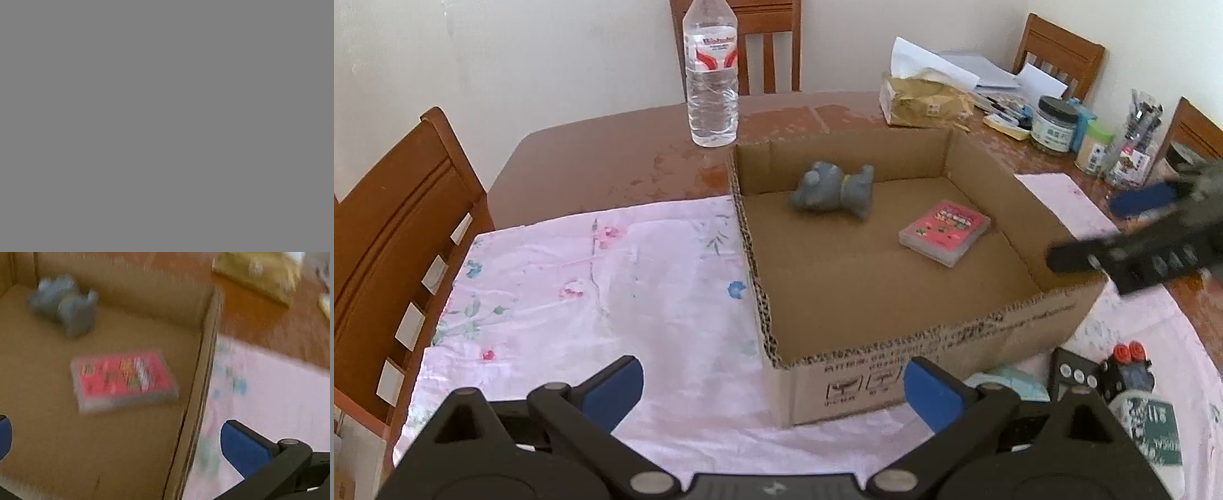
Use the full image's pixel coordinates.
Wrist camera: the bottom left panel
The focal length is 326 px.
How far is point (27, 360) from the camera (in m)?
0.309
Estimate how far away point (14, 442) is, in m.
0.248
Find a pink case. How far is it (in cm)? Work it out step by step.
Pixel: (124, 380)
Edges: (73, 387), (171, 372)
Span in the image = √((171 − 73)² + (387 − 372)²) = 99 px
Real span ≈ 8.9 cm
Depth = focal length × real span / span in the image = 326 × 8.9 / 99 = 29.3 cm
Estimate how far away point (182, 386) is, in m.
0.299
